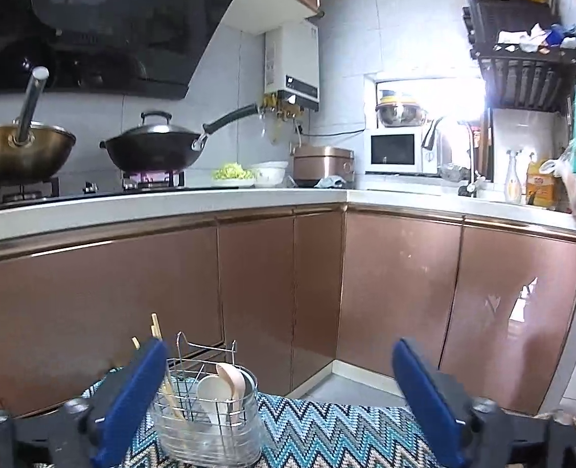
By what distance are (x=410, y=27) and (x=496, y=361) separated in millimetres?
1699

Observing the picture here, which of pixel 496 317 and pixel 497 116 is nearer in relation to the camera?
pixel 496 317

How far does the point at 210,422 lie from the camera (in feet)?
1.021

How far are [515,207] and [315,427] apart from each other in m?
0.853

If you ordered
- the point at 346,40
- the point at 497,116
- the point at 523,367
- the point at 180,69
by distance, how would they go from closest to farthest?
the point at 523,367
the point at 180,69
the point at 497,116
the point at 346,40

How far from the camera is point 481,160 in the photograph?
1251 mm

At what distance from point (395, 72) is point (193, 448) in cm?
182.8

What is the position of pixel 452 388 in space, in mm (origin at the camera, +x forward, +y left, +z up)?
(75, -49, -44)

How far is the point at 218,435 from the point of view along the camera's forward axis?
1.027 feet

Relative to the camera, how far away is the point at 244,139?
1.509 metres

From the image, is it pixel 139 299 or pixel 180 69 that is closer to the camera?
pixel 139 299

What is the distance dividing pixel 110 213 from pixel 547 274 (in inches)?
45.96

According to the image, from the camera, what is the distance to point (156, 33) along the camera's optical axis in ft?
2.741

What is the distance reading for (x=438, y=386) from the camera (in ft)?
0.252

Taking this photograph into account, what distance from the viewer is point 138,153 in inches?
30.92

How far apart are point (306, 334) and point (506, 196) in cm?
110.8

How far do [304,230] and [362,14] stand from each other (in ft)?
4.969

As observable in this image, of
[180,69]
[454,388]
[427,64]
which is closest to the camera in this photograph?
[454,388]

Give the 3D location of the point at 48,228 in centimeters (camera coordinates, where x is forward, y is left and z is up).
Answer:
(41.4, 39.7, 1.6)

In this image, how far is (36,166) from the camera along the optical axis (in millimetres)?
533

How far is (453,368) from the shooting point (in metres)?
0.952

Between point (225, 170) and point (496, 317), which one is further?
point (225, 170)

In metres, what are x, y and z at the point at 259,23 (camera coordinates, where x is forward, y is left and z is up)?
(1.321, 0.135, 1.065)
